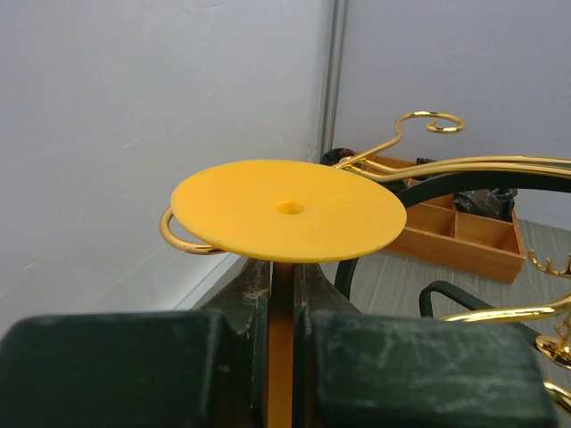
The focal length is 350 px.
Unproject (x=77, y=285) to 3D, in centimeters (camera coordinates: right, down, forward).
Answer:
(-18.9, 6.4, 31.4)

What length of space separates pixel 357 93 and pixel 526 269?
450 millimetres

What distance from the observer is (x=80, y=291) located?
31.9 centimetres

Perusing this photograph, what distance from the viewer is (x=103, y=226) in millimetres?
324

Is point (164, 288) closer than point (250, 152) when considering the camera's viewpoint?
Yes

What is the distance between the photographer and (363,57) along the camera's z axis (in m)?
0.691

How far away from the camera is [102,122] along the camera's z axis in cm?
29.5

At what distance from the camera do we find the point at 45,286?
28.6 centimetres

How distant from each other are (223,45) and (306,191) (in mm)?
356

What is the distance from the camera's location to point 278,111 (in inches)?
22.84

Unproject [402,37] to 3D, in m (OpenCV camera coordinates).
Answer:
(0.218, -0.330, 0.645)

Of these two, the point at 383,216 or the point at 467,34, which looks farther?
the point at 467,34

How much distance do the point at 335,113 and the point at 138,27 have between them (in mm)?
522

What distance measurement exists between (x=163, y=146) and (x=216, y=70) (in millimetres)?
117

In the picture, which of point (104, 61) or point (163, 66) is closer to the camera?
point (104, 61)

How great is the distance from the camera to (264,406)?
0.074 m

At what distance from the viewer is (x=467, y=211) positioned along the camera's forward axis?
55.7 cm
